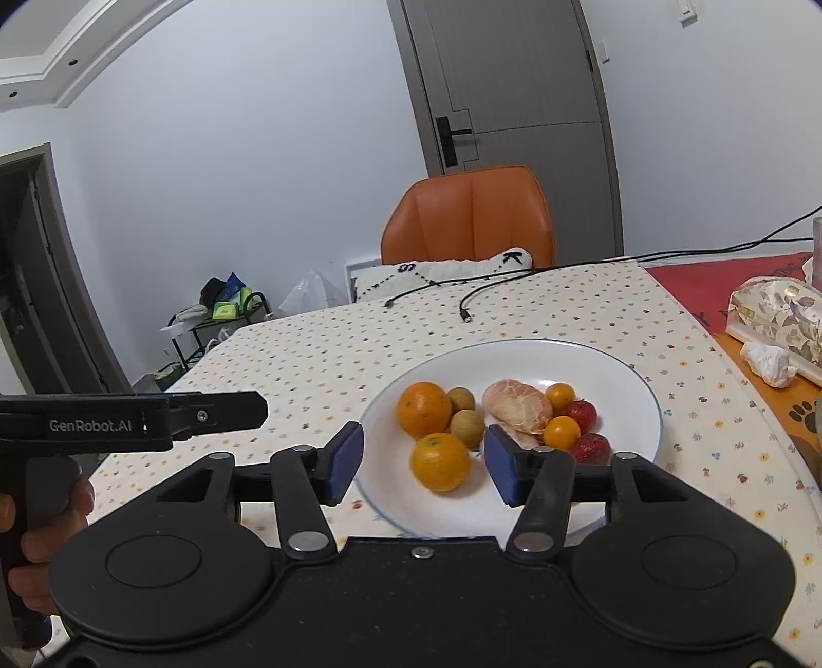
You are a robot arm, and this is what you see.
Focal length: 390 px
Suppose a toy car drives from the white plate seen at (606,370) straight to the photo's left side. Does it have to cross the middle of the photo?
Yes
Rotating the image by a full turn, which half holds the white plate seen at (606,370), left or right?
Right
